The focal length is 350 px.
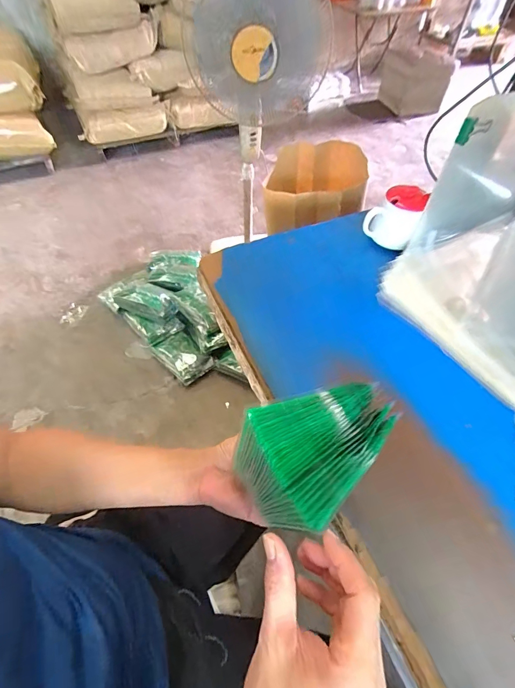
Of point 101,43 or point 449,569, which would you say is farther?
point 101,43

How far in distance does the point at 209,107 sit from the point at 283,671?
2447 millimetres

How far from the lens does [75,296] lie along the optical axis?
165.5 cm

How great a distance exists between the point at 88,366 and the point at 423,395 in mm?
1245

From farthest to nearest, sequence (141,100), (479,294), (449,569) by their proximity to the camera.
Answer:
(141,100) → (479,294) → (449,569)

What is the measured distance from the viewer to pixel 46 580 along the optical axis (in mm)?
296

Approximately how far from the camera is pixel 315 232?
2.265 feet

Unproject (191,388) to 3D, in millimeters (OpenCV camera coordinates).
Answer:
(-257, 174, 1363)

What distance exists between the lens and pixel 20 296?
5.439ft

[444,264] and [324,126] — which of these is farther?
[324,126]

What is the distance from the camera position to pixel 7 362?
4.629ft

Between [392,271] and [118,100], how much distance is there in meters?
2.07

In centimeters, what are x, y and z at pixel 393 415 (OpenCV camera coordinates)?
(12.7, 6.7, 32.7)

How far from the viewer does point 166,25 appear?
151.6 centimetres

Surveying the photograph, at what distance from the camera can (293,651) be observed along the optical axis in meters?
0.22

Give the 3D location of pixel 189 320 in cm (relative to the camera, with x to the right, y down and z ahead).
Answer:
(-27.3, -9.6, 141.2)

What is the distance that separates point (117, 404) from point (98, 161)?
5.715ft

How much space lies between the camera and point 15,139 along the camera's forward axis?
206.7 cm

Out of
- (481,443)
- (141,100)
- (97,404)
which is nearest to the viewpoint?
(481,443)

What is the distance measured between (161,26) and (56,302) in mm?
1337

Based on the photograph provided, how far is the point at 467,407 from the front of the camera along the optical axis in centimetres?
50.7

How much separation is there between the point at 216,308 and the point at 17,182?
2.32 m

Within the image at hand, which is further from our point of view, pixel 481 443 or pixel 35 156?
pixel 35 156
